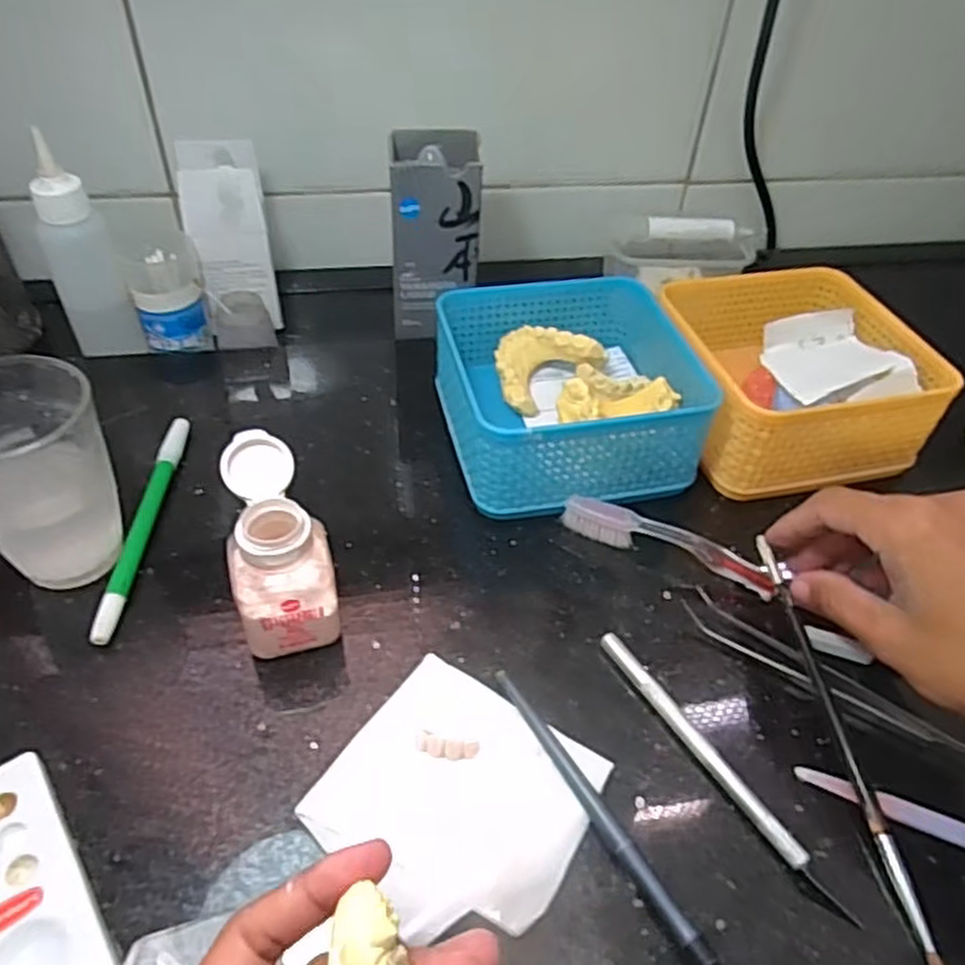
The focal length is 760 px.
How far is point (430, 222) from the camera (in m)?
0.470
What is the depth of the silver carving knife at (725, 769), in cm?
30.9
